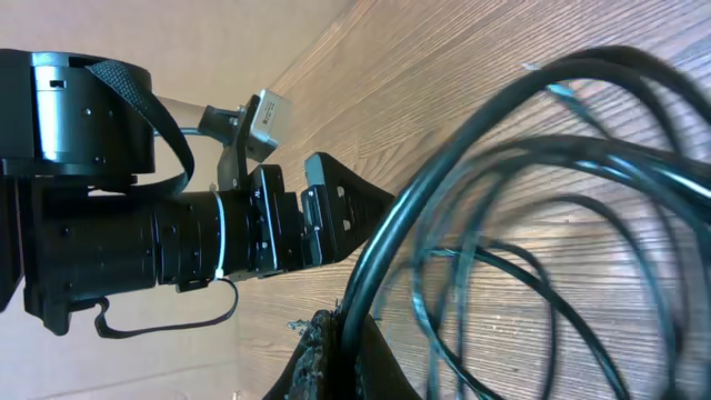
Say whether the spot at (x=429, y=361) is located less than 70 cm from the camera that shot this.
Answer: Yes.
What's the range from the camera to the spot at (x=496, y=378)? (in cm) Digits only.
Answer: 33.7
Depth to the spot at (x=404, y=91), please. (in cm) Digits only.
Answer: 45.3
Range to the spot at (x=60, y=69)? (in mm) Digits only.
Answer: 167
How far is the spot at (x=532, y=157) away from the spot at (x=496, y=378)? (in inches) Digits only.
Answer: 8.2
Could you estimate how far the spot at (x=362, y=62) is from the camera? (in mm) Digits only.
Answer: 527
